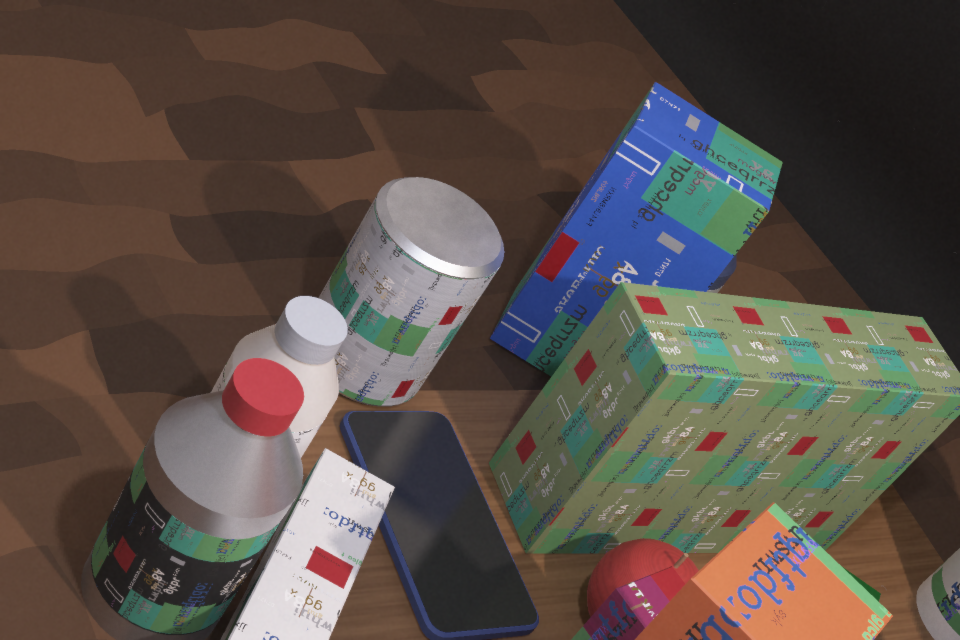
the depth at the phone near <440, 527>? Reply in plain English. 79.8 centimetres or so.
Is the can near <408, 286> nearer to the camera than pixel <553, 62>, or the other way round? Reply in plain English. It's the can near <408, 286>.
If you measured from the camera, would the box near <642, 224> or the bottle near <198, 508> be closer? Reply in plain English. The bottle is closer to the camera.
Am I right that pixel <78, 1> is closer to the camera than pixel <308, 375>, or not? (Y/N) N
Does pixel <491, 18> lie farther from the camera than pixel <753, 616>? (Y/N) Y
